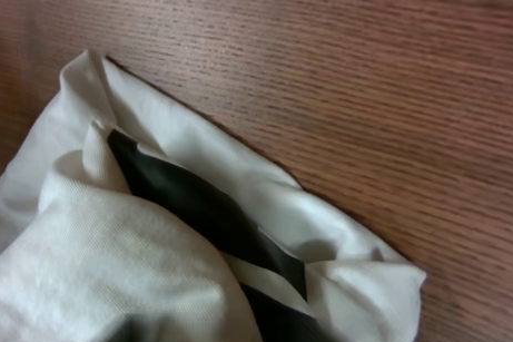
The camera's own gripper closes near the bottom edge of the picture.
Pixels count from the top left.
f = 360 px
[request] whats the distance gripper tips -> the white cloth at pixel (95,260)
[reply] 0.039 meters.
